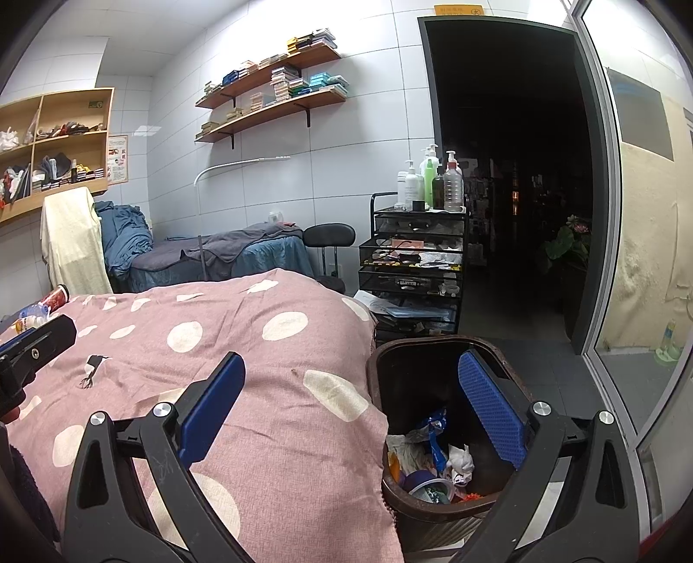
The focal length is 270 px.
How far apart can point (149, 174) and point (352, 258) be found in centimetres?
273.3

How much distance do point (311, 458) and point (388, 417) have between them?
0.320m

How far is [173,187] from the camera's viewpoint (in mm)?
2132

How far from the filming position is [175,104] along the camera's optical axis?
5.998ft

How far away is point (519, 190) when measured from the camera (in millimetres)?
2570

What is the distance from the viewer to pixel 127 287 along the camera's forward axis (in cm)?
152.5

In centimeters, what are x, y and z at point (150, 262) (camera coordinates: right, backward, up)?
(-126.9, -133.6, 10.8)

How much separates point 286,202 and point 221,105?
1.104 meters

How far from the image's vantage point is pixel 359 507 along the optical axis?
150 millimetres

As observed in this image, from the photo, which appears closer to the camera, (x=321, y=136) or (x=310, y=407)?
(x=310, y=407)

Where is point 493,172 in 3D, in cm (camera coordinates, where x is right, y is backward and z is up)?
(172.0, -272.7, 130.2)

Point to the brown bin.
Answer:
(438, 515)

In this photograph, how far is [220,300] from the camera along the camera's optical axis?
0.481 metres

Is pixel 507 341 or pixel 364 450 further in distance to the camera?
pixel 507 341

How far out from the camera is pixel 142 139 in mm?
2130

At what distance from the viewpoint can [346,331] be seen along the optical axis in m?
0.398

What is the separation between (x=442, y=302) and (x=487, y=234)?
2560 millimetres

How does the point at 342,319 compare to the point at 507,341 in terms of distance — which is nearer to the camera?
the point at 342,319
